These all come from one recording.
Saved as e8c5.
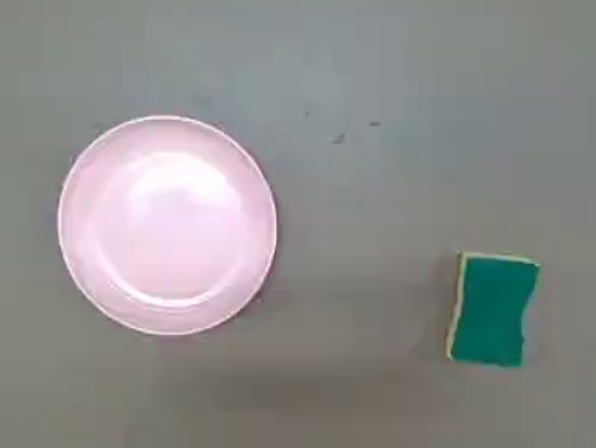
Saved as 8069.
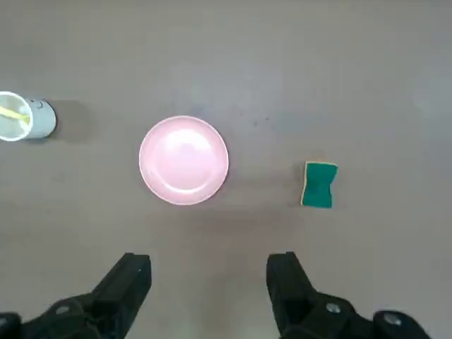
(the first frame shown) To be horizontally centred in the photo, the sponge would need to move left.
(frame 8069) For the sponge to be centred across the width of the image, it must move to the left.
